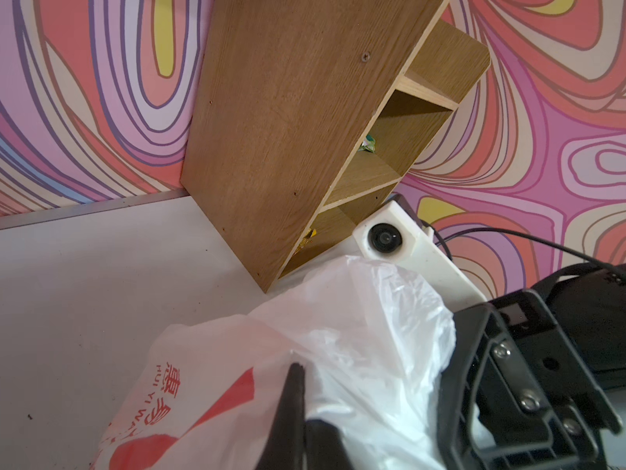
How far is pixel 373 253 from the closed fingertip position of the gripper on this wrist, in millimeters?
103

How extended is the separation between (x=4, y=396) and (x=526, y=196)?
2.541 ft

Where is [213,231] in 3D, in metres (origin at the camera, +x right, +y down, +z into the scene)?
(-0.173, -0.006, 0.447)

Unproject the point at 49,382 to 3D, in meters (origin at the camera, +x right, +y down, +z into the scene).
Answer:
(-0.246, 0.129, 0.236)

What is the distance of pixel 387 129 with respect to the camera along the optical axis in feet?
1.80

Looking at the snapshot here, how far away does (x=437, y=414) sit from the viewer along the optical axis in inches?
3.79

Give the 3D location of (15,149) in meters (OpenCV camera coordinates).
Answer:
(-0.348, -0.093, 0.291)

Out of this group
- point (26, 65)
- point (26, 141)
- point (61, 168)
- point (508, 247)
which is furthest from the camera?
point (508, 247)

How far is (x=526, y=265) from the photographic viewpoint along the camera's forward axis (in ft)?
1.82

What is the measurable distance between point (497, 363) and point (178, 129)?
0.48 meters

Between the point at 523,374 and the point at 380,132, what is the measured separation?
1.670 ft

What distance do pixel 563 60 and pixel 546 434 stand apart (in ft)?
1.94

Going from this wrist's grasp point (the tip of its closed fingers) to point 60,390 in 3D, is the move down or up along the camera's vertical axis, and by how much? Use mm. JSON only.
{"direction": "down", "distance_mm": 85}

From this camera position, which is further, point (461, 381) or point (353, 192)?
point (353, 192)

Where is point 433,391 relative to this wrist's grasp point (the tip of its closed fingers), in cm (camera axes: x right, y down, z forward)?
(5.0, 0.5, 0.6)

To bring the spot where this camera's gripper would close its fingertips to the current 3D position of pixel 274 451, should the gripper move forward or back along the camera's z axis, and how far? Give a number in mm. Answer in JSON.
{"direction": "back", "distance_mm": 35}

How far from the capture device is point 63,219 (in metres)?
0.35

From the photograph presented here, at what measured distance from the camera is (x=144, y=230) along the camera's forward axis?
1.263 ft

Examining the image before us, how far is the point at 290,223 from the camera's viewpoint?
0.35 metres

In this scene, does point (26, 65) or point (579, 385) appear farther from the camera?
point (26, 65)

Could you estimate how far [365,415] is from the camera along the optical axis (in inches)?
3.12

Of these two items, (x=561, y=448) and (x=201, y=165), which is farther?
(x=201, y=165)

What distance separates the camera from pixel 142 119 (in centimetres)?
37.2

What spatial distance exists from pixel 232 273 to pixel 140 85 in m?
0.28

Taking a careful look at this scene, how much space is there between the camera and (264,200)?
364 mm

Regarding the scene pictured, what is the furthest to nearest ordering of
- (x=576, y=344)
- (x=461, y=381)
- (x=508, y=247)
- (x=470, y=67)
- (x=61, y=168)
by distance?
(x=508, y=247), (x=470, y=67), (x=61, y=168), (x=576, y=344), (x=461, y=381)

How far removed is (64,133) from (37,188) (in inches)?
3.25
